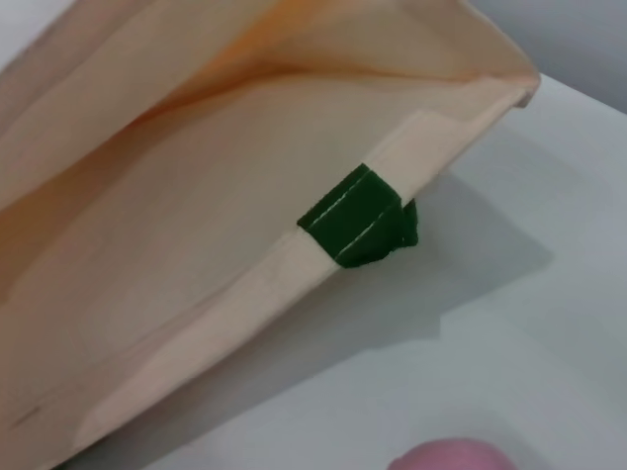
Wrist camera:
The spot at pixel (514, 364) is how far from the camera (m)? Round it.
=> 0.26
What's the range from the camera to the spot at pixel (183, 280) (m)? Round it.
=> 0.29
ok so the spot at pixel (355, 256) and the spot at pixel (420, 230), which one is further away from the camera in this shot
=> spot at pixel (420, 230)
